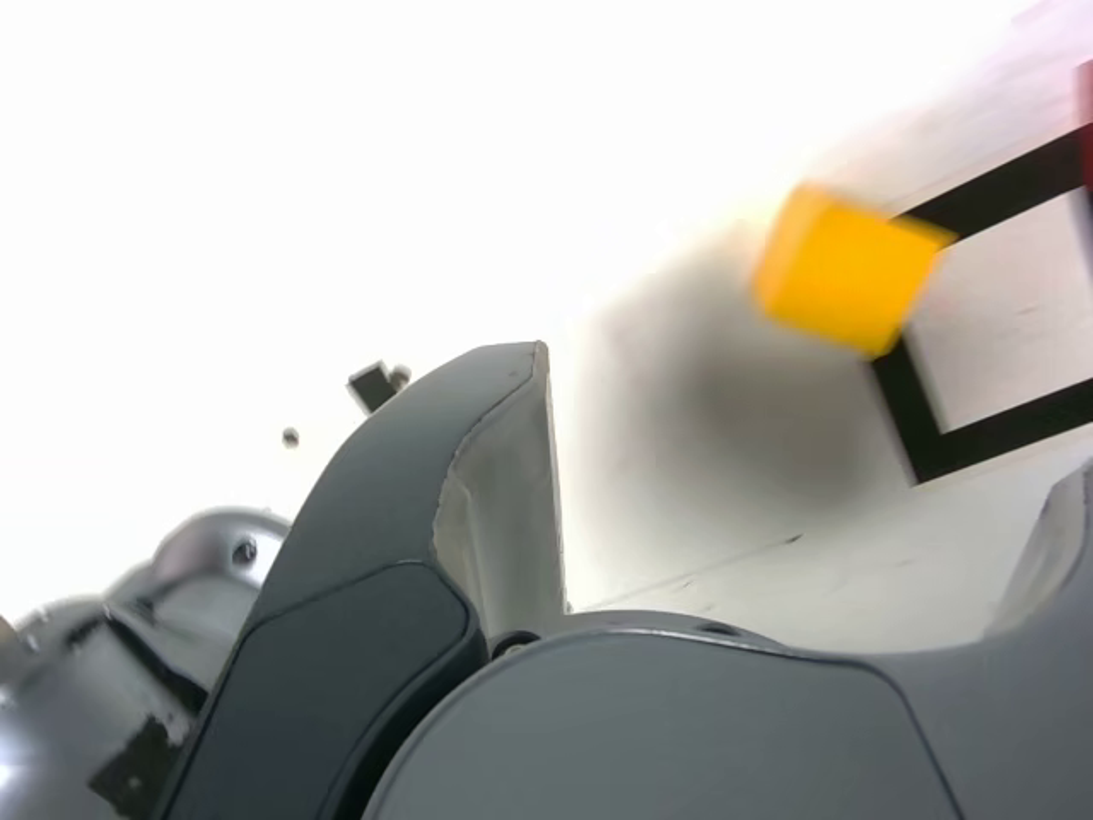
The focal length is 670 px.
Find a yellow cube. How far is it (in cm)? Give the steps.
Pixel: (841, 274)
Endpoints: (825, 335), (871, 213)
Apparent size = √((871 − 825)² + (335 − 213)²) = 130 px
Actual size ≈ 3.7 cm
Depth = focal length × actual size ÷ apparent size = 670 × 3.7 ÷ 130 = 19.1 cm
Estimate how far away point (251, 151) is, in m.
0.252
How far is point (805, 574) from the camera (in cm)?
29.2
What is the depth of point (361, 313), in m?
0.271
